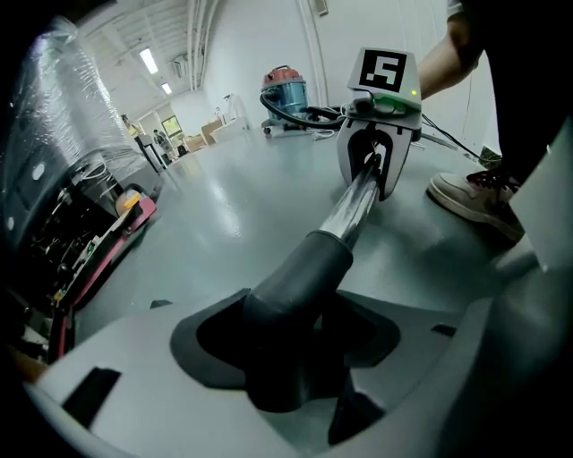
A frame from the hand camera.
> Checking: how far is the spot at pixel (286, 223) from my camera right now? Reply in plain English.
The spot at pixel (286, 223) is at a depth of 9.1 in.
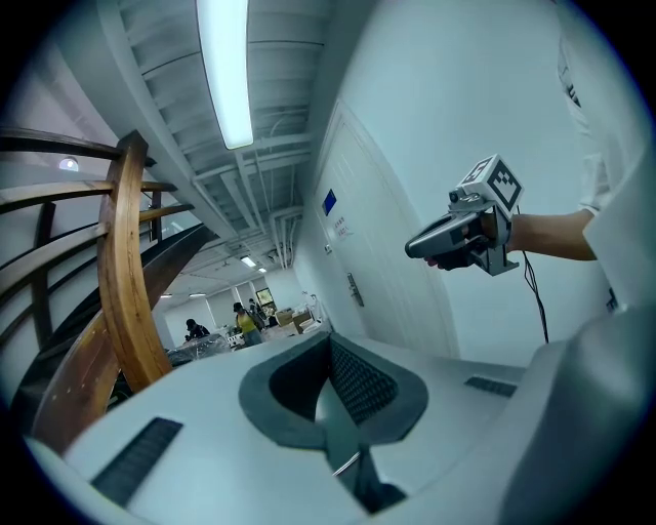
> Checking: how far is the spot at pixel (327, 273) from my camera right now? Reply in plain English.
The spot at pixel (327, 273) is at a depth of 88.1 in.
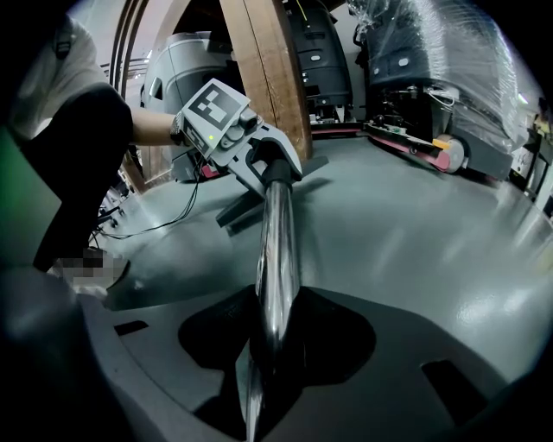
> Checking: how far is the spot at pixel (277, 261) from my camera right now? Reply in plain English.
The spot at pixel (277, 261) is at a depth of 3.8 in.
